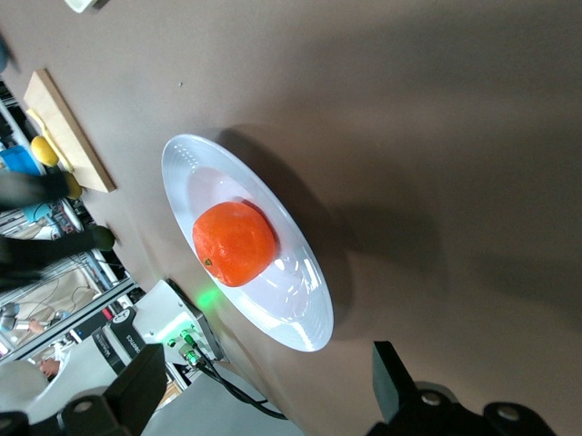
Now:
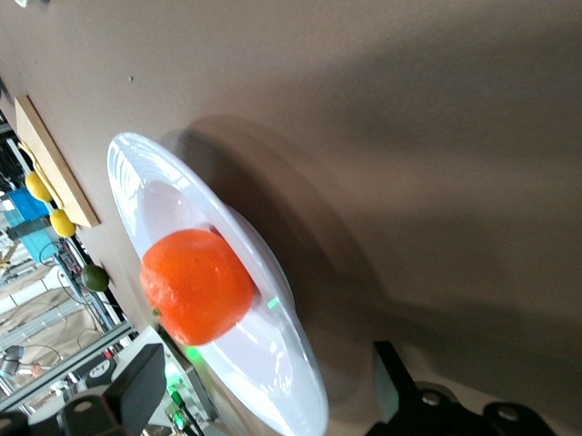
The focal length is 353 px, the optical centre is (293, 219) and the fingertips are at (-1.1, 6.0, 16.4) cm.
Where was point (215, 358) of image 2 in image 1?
[240, 299]
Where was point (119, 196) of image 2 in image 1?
[168, 176]
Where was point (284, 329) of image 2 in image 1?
[300, 274]
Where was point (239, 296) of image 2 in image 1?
[266, 252]
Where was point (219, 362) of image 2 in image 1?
[243, 302]
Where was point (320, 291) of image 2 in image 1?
[328, 247]
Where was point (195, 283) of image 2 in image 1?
[238, 242]
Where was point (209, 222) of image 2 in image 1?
[243, 197]
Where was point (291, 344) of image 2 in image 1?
[306, 284]
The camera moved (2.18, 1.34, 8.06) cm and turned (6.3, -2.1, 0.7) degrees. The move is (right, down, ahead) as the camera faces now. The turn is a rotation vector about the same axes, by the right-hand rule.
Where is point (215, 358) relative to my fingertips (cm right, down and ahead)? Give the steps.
Same point in image 1: (240, 299)
Lens distortion: small
Corrected for the turn = (240, 299) rotated by (-6.3, 2.1, -0.7) degrees = (253, 341)
Disparity in x = 253 - 215 = 38 px
Pixels from centre = 253 - 293 = -40 px
Depth = (focal length × move right - pixels from centre × move ahead) / disparity = (353 × 2.18 - (-40) × 8.06) / 38 = (769.54 - (-322.4)) / 38 = 1091.94 / 38 = 28.7 cm
Right of the camera = (x - centre x) × depth / focal length = (215 - 293) × 28.7 / 353 = -6.3 cm
Down from the camera = (y - centre y) × depth / focal length = (358 - 219) × 28.7 / 353 = 11.3 cm
Offset = (right, down, depth) - fingertips = (-6.3, 11.3, 28.7) - (-1.1, 6.0, 16.4) = (-5.2, 5.3, 12.3) cm
Between the fingers? no
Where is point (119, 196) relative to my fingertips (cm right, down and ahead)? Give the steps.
Same point in image 1: (168, 176)
Lens distortion: small
Corrected for the turn = (168, 176) rotated by (-6.3, 2.1, -0.7) degrees = (183, 217)
Disparity in x = 183 - 119 = 64 px
Pixels from centre = 183 - 293 = -110 px
Depth = (focal length × move right - pixels from centre × move ahead) / disparity = (353 × 2.18 - (-110) × 8.06) / 64 = (769.54 - (-886.6)) / 64 = 1656.14 / 64 = 25.9 cm
Right of the camera = (x - centre x) × depth / focal length = (119 - 293) × 25.9 / 353 = -12.8 cm
Down from the camera = (y - centre y) × depth / focal length = (196 - 219) × 25.9 / 353 = -1.7 cm
Offset = (right, down, depth) - fingertips = (-12.8, -1.7, 25.9) - (-1.1, 6.0, 16.4) = (-11.7, -7.7, 9.5) cm
Between the fingers? no
